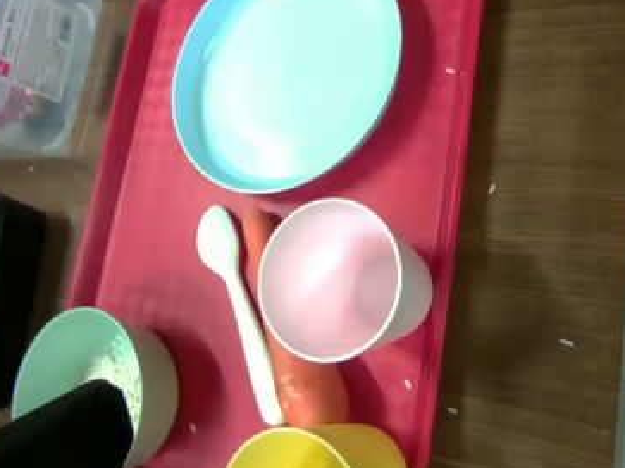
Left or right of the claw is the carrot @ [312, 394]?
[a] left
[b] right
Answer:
[a]
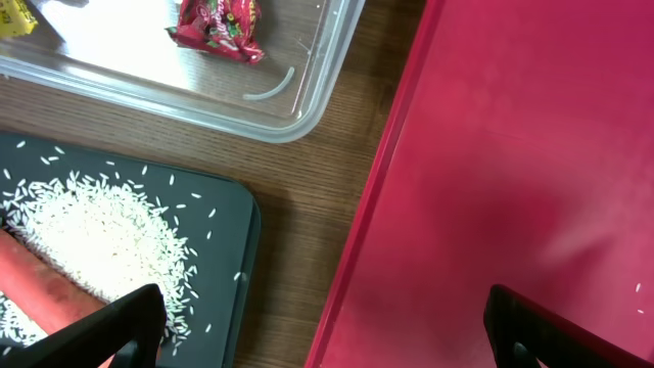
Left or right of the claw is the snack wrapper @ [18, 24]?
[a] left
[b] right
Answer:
[a]
